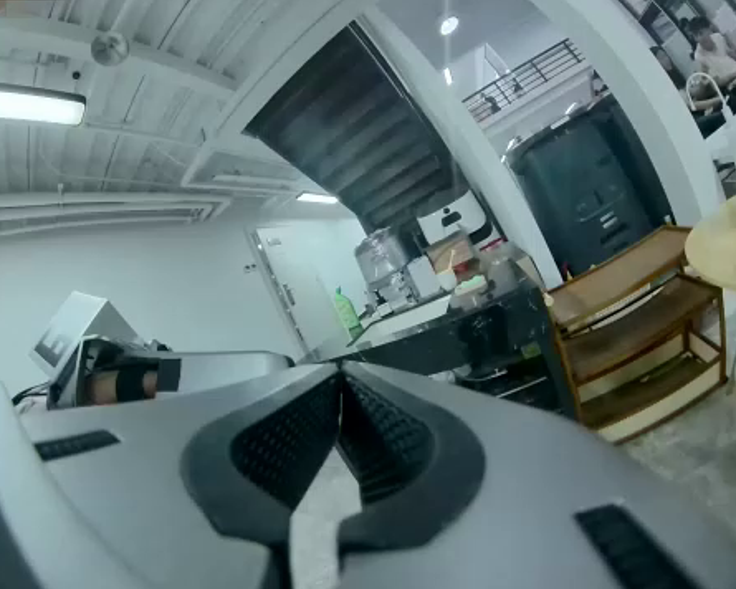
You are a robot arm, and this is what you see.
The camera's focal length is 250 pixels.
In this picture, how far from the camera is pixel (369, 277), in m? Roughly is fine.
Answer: 2.40 meters
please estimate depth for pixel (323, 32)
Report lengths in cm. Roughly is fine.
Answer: 108 centimeters
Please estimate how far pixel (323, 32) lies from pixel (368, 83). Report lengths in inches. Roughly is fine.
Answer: 26 inches
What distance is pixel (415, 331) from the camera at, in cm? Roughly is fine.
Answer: 80 centimeters
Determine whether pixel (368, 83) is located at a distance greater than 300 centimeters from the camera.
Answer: Nope
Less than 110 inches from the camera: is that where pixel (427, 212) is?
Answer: Yep
